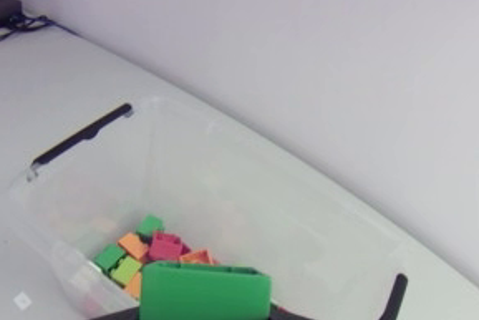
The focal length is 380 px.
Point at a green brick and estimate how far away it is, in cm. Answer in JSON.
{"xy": [206, 300], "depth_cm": 8.7}
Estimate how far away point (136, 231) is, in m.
0.420
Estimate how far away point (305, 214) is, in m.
0.326
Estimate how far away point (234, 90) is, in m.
0.634
